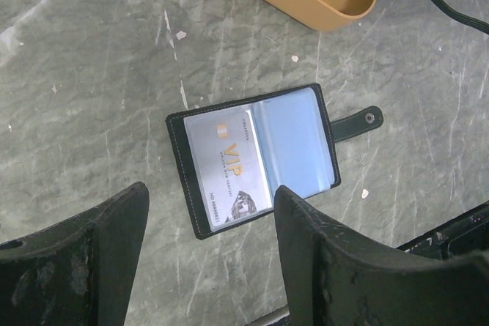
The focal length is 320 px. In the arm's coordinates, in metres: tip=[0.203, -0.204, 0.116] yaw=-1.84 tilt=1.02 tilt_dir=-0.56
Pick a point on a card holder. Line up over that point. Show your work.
Card holder: at (253, 143)
Where the gripper would land: (157, 182)
Error right in the image ≈ 0.079 m
Error up in the image ≈ 0.034 m
Image right, in the arm's axes = (cos(yaw), sin(yaw)) = (cos(-1.84), sin(-1.84)) = (-0.266, -0.964)
Image up, in the arm's axes = (-sin(yaw), cos(yaw)) = (0.964, -0.266)
Move = error right × image right + error up × image up = 0.079 × (-0.266, -0.964) + 0.034 × (0.964, -0.266) = (0.012, -0.085) m
Goal = tip + move = (0.203, -0.204) + (0.012, -0.085) = (0.215, -0.289) m
Distance to move = √(0.012² + (-0.085)²) = 0.086 m
Lined up already (within 0.02 m)? 0.086 ≥ 0.02, so no
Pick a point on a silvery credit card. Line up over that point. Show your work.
Silvery credit card: at (221, 131)
Where the gripper would land: (157, 182)
Error right in the image ≈ 0.049 m
Error up in the image ≈ 0.043 m
Image right, in the arm's axes = (cos(yaw), sin(yaw)) = (cos(-1.84), sin(-1.84)) = (-0.266, -0.964)
Image up, in the arm's axes = (-sin(yaw), cos(yaw)) = (0.964, -0.266)
Move = error right × image right + error up × image up = 0.049 × (-0.266, -0.964) + 0.043 × (0.964, -0.266) = (0.028, -0.059) m
Goal = tip + move = (0.203, -0.204) + (0.028, -0.059) = (0.231, -0.263) m
Distance to move = √(0.028² + (-0.059)²) = 0.065 m
Lined up already (within 0.02 m)? 0.065 ≥ 0.02, so no
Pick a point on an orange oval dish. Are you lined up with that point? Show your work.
Orange oval dish: at (324, 4)
Where the gripper would land: (157, 182)
Error right in the image ≈ 0.124 m
Error up in the image ≈ 0.151 m
Image right, in the arm's axes = (cos(yaw), sin(yaw)) = (cos(-1.84), sin(-1.84)) = (-0.266, -0.964)
Image up, in the arm's axes = (-sin(yaw), cos(yaw)) = (0.964, -0.266)
Move = error right × image right + error up × image up = 0.124 × (-0.266, -0.964) + 0.151 × (0.964, -0.266) = (0.113, -0.160) m
Goal = tip + move = (0.203, -0.204) + (0.113, -0.160) = (0.316, -0.364) m
Distance to move = √(0.113² + (-0.160)²) = 0.196 m
Lined up (within 0.02 m)? 0.196 ≥ 0.02, so no
